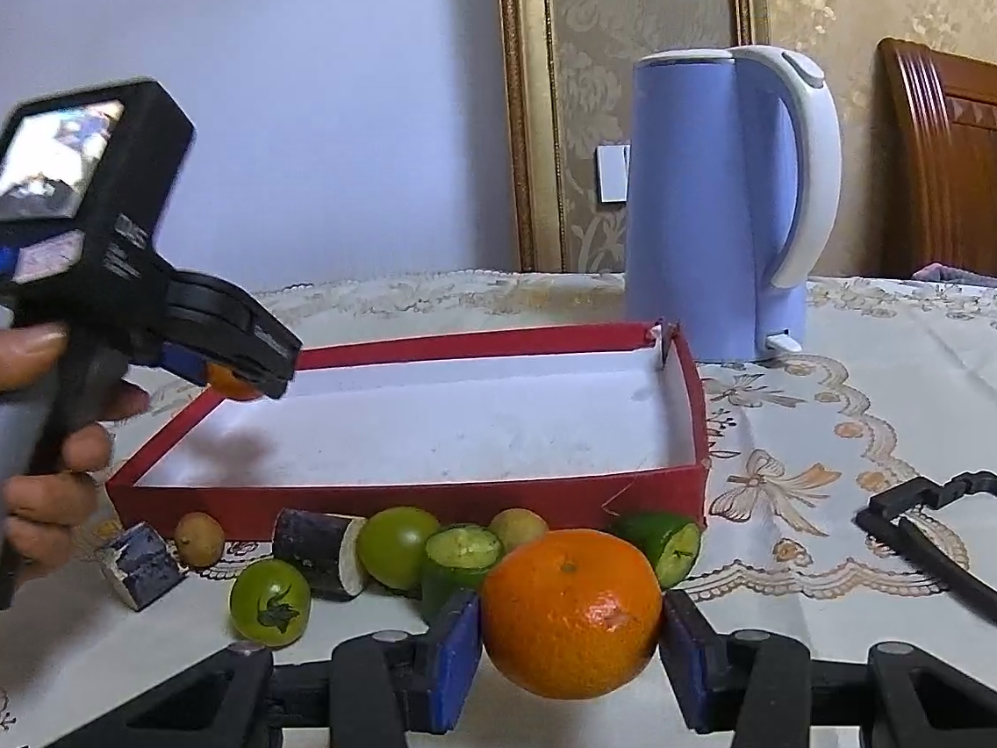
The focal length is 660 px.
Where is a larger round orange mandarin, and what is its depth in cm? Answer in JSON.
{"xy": [570, 609], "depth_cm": 12.7}
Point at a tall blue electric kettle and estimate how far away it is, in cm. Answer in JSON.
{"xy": [735, 134], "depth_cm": 40.8}
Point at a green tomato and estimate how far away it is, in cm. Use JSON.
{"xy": [268, 590], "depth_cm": 22.8}
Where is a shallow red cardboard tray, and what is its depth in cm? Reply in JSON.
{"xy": [579, 427], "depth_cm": 38.5}
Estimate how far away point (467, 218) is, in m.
1.054
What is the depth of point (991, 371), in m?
0.436
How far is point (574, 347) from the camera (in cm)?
44.6
